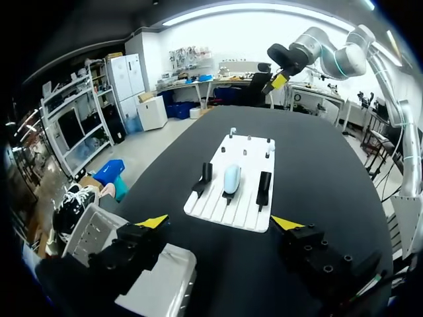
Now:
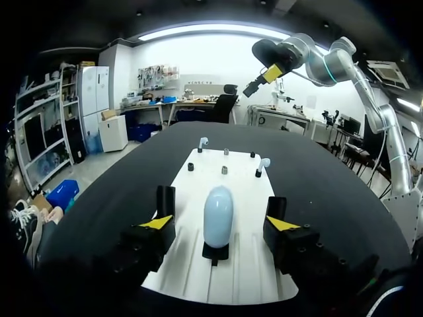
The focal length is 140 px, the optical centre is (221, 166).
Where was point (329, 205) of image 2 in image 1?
[316, 185]
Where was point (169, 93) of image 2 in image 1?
[204, 71]
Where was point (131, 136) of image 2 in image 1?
[170, 114]
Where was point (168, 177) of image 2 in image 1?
[208, 157]
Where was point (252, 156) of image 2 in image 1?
[268, 142]
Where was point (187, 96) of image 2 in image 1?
[223, 73]
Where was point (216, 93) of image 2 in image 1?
[251, 70]
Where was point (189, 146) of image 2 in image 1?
[223, 132]
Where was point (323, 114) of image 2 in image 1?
[358, 95]
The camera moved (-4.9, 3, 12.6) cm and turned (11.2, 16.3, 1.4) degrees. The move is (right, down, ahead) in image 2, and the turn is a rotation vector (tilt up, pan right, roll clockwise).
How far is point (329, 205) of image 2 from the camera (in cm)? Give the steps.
In image 1: (316, 185)
Lens distortion: too large to triangulate
Depth by eye ≈ 18.7 cm
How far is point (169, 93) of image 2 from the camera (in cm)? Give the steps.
In image 1: (204, 71)
Lens distortion: too large to triangulate
Depth by eye ≈ 273.0 cm
